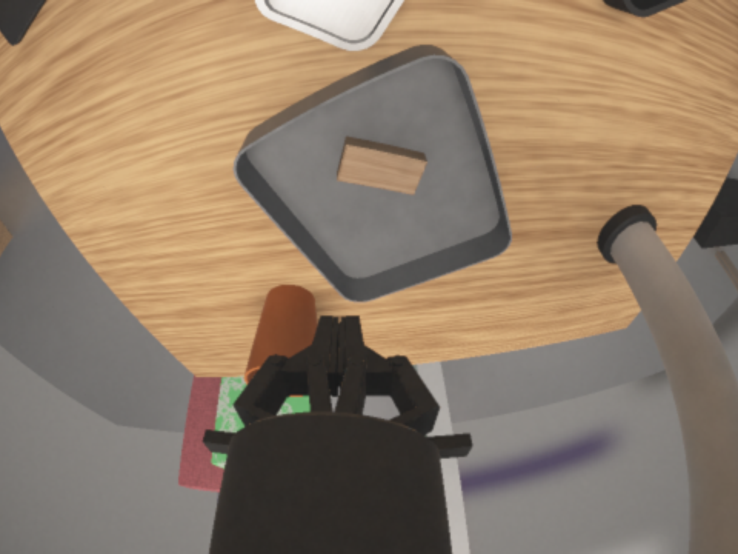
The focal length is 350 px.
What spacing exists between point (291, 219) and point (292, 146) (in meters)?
0.07

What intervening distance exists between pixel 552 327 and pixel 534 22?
47.9cm

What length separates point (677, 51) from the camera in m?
0.18

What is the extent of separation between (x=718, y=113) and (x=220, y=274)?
0.63 meters

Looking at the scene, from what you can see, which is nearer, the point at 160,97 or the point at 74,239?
the point at 160,97

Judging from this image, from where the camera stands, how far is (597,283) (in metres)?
0.45

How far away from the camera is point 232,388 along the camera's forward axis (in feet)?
4.47

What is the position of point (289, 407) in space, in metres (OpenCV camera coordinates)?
(-0.318, 0.522, 1.298)

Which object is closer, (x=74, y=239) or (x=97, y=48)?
(x=97, y=48)

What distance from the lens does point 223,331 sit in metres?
0.47

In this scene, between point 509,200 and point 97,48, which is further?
point 509,200

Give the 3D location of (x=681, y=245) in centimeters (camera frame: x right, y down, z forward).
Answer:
(49.8, -5.0, 39.0)

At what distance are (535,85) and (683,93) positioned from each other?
18.8cm

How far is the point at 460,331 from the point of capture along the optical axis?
1.679 feet

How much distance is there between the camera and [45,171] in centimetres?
23.9

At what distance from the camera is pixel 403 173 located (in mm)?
272

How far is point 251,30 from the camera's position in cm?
19.0
